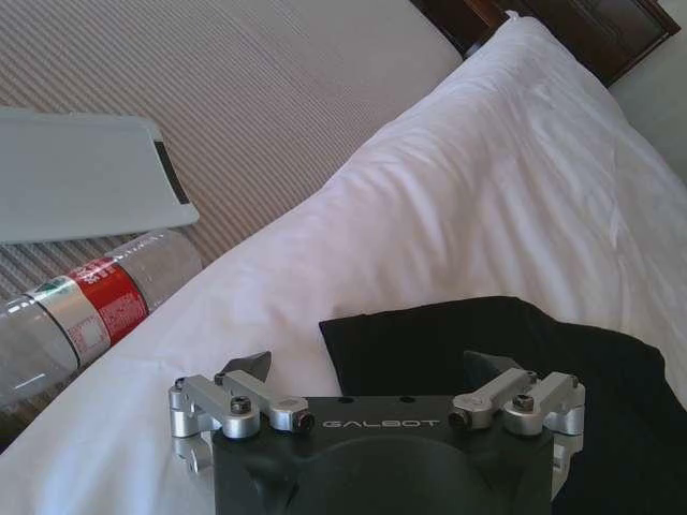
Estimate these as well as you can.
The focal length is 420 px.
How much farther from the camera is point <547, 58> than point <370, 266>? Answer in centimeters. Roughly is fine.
Behind point <370, 266>, at a greater camera distance, sits point <547, 58>, by 77 centimetres.
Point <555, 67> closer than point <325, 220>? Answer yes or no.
No
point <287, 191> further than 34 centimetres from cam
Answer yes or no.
Yes
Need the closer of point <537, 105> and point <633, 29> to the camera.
From the camera's viewpoint, the closer of point <537, 105> and point <633, 29> is point <537, 105>.
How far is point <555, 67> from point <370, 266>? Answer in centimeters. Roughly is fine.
The estimated distance from point <370, 266> to point <555, 67> is 103 centimetres.
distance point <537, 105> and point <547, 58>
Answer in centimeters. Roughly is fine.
Measured point to point, point <537, 105> and point <547, 58> are 37 centimetres apart.
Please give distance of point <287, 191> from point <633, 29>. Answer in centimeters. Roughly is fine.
Straight-line distance, point <287, 191> to point <633, 29>: 263 centimetres.
